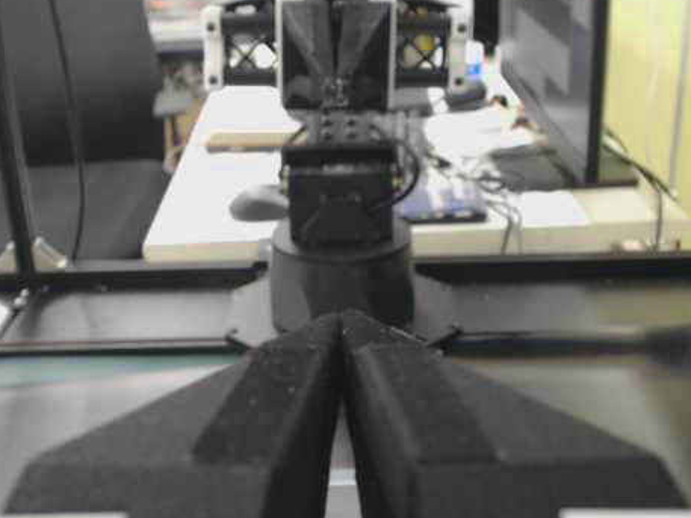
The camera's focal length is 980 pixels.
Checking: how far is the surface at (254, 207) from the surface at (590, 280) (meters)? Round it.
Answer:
0.45 metres.
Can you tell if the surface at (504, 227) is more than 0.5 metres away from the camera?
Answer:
Yes.
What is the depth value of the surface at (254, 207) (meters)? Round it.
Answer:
1.18 metres.
